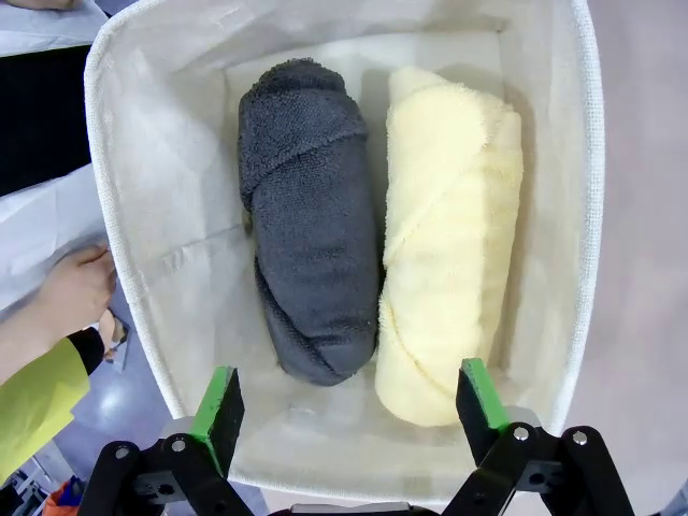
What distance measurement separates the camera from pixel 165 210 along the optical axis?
20.9cm

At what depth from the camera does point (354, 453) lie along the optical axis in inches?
9.46

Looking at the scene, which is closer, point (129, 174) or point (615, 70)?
point (129, 174)

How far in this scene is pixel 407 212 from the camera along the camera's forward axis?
0.21m

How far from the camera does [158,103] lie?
0.19 m

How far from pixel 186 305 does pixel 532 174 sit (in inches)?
8.95

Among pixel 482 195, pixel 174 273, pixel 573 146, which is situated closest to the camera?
pixel 573 146

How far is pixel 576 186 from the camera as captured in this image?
13.4 cm

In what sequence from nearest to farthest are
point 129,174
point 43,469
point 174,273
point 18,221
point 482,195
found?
point 129,174
point 482,195
point 174,273
point 18,221
point 43,469

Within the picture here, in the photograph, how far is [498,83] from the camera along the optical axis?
0.751 ft

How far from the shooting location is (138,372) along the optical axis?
1646 millimetres

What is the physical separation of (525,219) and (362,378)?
0.585 feet

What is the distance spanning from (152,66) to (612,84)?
0.979 ft

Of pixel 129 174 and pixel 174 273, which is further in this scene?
pixel 174 273

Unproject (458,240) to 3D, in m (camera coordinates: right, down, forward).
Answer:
(0.063, -0.013, 0.209)

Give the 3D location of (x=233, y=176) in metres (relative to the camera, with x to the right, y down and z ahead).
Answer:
(-0.078, -0.062, 0.264)

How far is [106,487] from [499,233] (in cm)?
21.4

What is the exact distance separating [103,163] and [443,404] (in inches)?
9.47

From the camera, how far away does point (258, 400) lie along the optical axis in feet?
0.94

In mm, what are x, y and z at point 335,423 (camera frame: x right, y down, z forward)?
(-6, 116, 268)

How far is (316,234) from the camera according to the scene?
221 mm

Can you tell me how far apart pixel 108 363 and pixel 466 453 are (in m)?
1.98

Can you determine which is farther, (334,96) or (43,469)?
(43,469)
